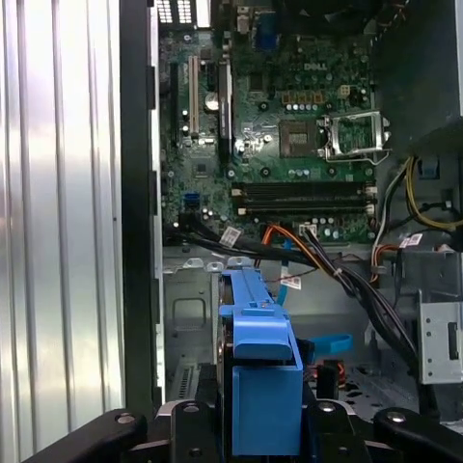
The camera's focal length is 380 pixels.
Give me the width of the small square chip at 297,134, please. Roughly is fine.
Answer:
4 cm, roughly.
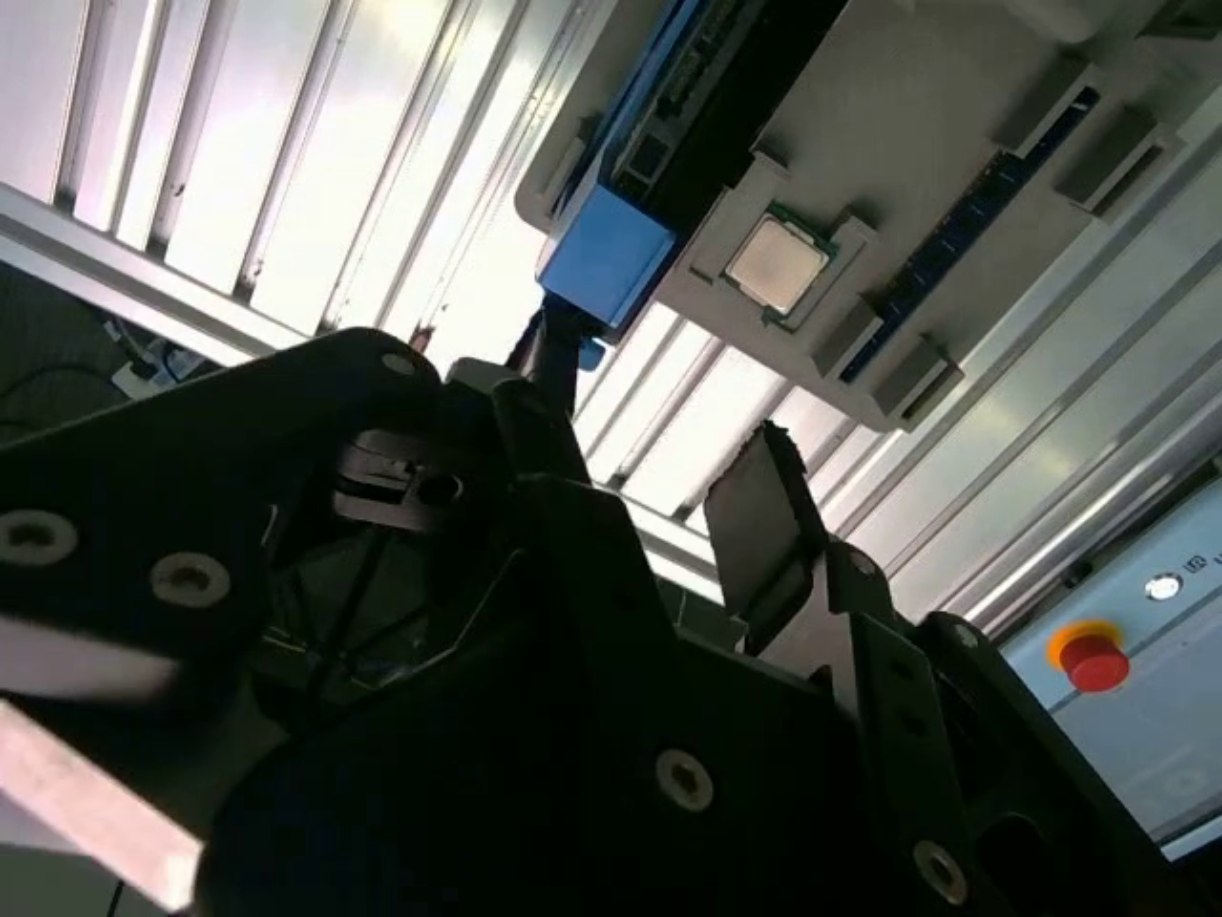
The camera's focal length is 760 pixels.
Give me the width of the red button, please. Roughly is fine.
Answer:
3 cm, roughly.
